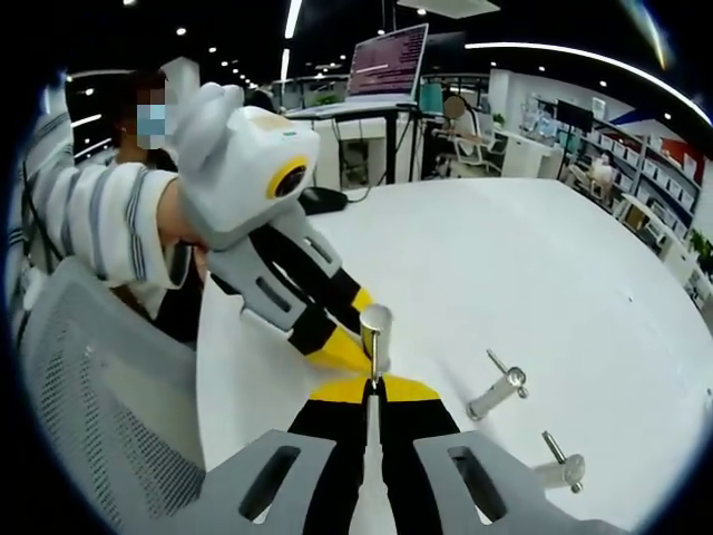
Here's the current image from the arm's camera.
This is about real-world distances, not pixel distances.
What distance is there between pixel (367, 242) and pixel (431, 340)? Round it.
about 16 centimetres

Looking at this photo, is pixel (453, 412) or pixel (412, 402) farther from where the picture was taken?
pixel (453, 412)

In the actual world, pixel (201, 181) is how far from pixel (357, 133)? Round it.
about 191 centimetres

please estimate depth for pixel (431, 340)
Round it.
about 20 centimetres

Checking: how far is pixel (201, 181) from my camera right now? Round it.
about 8 centimetres

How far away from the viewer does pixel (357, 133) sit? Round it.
about 167 centimetres

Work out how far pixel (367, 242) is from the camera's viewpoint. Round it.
about 31 centimetres

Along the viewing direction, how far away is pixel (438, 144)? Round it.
about 199 centimetres

